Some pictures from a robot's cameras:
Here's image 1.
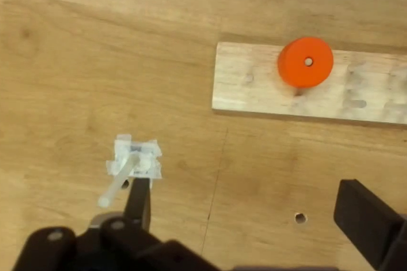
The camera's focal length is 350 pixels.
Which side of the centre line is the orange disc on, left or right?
right
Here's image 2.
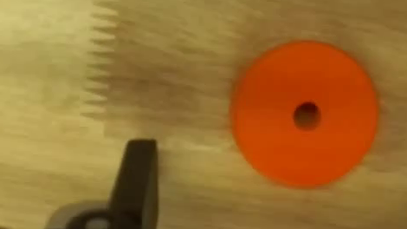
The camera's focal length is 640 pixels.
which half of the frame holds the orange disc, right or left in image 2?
right
